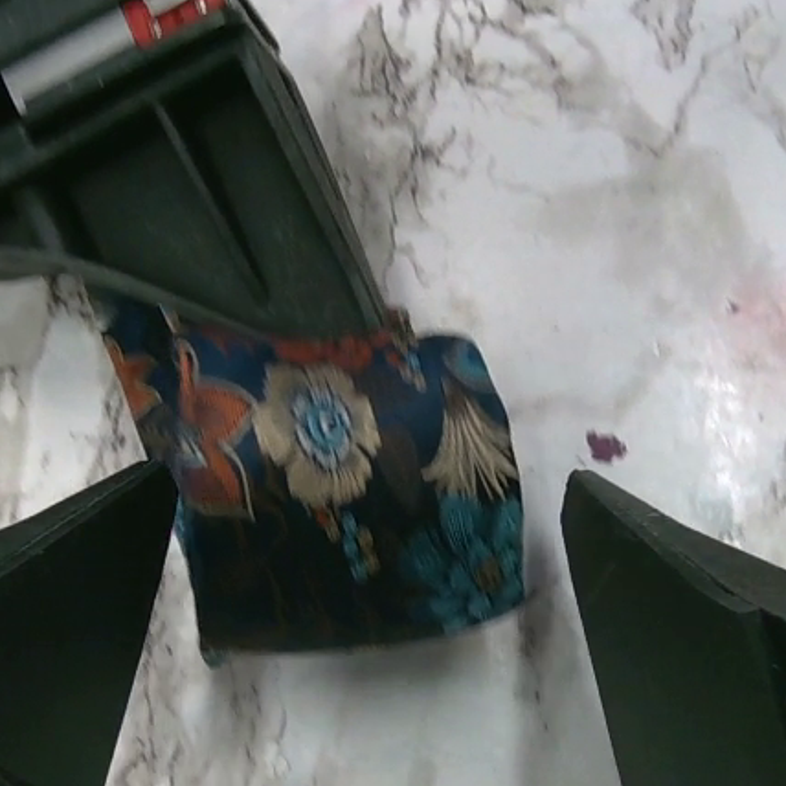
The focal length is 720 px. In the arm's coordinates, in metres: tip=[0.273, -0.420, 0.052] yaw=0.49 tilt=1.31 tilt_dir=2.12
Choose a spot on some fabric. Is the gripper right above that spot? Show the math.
Fabric: at (344, 469)
Spot straight below the gripper: (352, 490)
Gap right in the picture ≈ 0.006 m
Gap up in the picture ≈ -0.004 m
Picture right, in the arm's axes = (cos(yaw), sin(yaw)) = (cos(0.49), sin(0.49)) = (0.882, 0.471)
Picture up, in the arm's axes = (-sin(yaw), cos(yaw)) = (-0.471, 0.882)
Move = gap right × picture right + gap up × picture up = 0.006 × (0.882, 0.471) + (-0.004) × (-0.471, 0.882) = (0.007, -0.001) m
Target = tip + move = (0.273, -0.420) + (0.007, -0.001) = (0.280, -0.421) m
Distance to move = √(0.007² + (-0.001)²) = 0.007 m
Lined up (within 0.02 m)? 0.007 < 0.02, so yes
